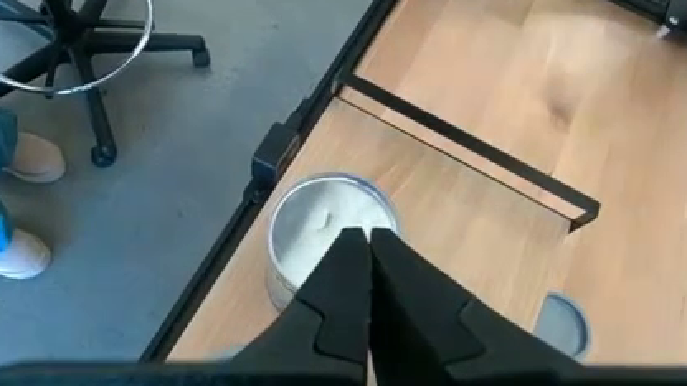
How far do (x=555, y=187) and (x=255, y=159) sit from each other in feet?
0.81

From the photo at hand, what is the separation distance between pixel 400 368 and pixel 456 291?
14mm

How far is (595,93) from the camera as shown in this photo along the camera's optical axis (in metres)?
0.63

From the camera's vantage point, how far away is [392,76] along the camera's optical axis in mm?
600

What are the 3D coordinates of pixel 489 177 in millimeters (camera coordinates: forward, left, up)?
(396, -105, 12)

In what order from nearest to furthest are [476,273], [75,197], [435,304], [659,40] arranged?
1. [435,304]
2. [476,273]
3. [659,40]
4. [75,197]

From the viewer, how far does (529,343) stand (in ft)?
0.21

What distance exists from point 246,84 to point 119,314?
26.05 inches

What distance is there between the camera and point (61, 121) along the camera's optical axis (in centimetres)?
130.4

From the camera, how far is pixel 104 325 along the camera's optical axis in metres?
1.15

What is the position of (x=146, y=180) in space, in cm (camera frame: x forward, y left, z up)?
(128.6, 48.6, 3.1)

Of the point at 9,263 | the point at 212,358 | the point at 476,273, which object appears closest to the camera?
the point at 212,358

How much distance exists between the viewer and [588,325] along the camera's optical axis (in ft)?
1.62

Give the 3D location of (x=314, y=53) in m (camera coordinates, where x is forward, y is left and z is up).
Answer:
(1.492, 0.083, 0.394)

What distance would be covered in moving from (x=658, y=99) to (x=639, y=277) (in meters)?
0.23

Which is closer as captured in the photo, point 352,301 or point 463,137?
point 352,301

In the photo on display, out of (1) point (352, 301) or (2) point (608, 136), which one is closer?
(1) point (352, 301)

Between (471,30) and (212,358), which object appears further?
(471,30)

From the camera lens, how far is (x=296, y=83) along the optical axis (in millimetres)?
1448

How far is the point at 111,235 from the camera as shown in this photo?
1.23m

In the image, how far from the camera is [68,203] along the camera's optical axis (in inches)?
48.65

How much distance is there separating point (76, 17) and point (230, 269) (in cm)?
117.7

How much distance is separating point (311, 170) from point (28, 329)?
3.437 feet
